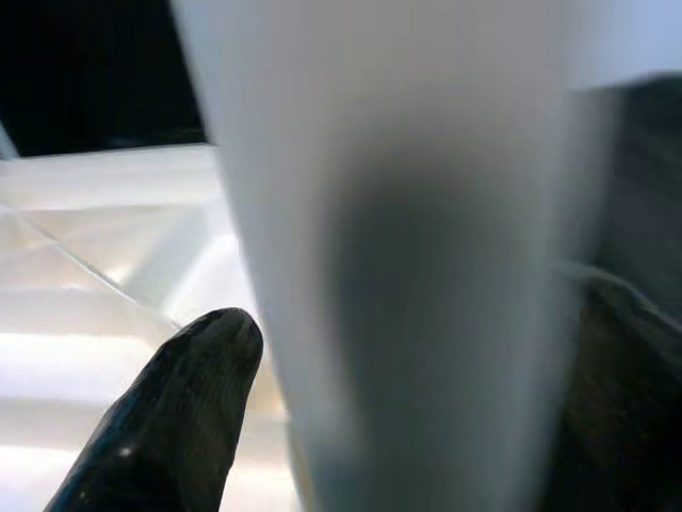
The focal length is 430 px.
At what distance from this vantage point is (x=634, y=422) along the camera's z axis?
7.1cm

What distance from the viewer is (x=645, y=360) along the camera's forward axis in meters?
0.07

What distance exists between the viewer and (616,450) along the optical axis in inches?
3.07

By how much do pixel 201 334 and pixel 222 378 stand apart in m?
0.01

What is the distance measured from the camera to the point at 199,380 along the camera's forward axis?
7.5cm

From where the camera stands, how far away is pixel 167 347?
8.4 cm

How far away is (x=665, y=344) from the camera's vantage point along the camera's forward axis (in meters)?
0.07

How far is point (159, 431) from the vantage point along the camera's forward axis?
6.0cm

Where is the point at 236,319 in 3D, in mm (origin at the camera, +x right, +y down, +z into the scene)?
(-21, 14, 88)

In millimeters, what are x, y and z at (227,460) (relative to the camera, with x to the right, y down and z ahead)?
(-23, 43, 89)

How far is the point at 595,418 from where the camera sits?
0.08 m

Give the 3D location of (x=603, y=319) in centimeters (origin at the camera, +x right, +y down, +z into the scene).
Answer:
(4.6, 1.2, 7.5)

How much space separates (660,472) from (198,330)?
7.9 cm

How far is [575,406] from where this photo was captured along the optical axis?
3.46 inches

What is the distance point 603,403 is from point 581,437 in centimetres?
2.2

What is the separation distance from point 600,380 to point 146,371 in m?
0.08
